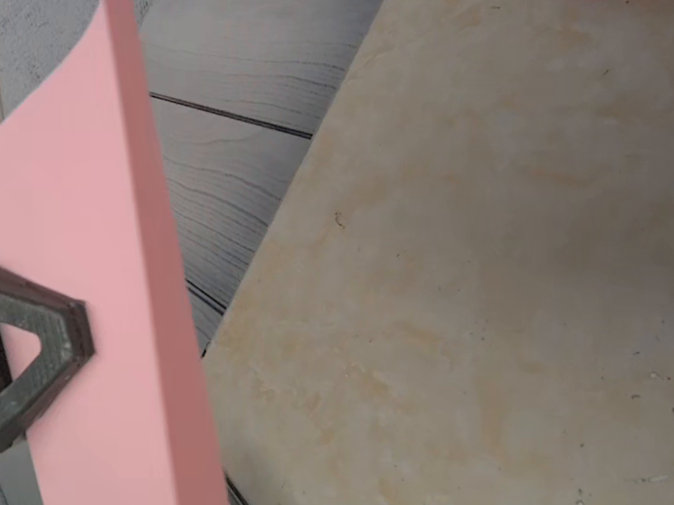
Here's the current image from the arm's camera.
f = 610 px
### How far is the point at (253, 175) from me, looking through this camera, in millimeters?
735mm.

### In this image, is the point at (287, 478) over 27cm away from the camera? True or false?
True.

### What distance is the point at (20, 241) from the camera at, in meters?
0.177m.

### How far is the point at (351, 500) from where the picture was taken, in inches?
18.9in.

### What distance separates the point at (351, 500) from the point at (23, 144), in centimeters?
38.7cm.

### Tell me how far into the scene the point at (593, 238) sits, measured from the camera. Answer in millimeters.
433mm.

